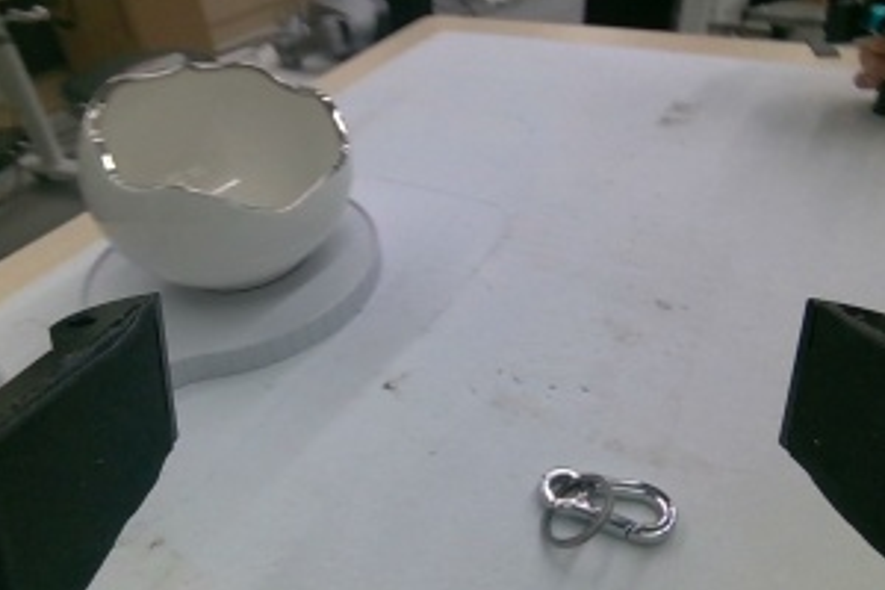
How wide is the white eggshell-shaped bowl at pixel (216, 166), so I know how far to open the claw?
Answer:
12.5cm
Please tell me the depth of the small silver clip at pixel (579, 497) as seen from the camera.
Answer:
23.9cm
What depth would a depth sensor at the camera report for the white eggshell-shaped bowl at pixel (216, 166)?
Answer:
37.3cm
